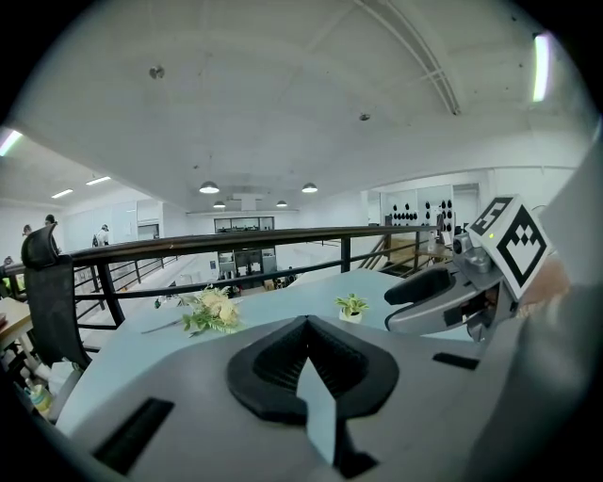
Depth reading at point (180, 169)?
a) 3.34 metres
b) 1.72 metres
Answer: a
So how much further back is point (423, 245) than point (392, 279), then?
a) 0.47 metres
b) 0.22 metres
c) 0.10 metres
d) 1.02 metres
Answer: d
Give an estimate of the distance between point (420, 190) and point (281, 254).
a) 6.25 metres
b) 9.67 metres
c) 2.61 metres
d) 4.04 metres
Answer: a
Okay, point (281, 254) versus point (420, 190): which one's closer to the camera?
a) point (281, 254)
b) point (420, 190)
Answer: b
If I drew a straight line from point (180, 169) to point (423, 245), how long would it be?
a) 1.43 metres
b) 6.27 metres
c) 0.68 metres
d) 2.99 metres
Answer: b
